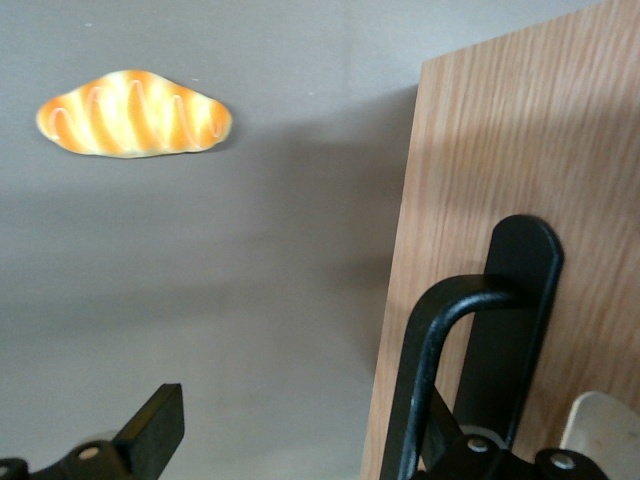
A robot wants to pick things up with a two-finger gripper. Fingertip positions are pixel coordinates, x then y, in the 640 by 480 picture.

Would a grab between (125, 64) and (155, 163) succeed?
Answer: Yes

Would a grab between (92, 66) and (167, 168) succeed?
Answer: Yes

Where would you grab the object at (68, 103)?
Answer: [[132, 57], [151, 168]]

